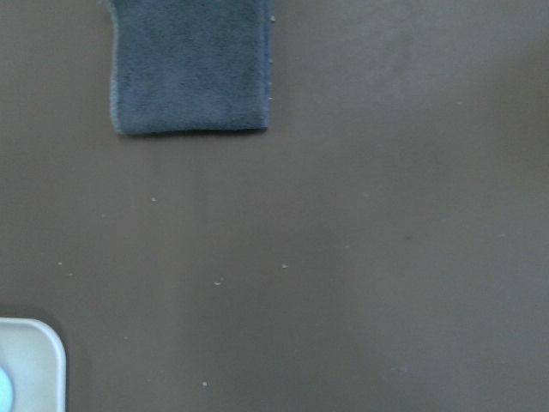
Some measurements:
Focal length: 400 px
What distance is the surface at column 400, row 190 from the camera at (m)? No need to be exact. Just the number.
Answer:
0.29
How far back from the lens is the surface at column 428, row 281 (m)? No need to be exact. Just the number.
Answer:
0.28
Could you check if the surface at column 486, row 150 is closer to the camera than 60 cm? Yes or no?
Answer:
Yes
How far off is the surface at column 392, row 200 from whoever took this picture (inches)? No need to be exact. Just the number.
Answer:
11
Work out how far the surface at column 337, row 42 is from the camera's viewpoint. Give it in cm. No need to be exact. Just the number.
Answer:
30
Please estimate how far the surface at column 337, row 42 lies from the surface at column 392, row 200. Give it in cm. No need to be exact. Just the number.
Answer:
13
